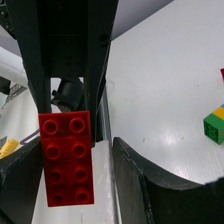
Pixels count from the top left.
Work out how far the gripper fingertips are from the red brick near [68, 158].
Around 2.2 cm.
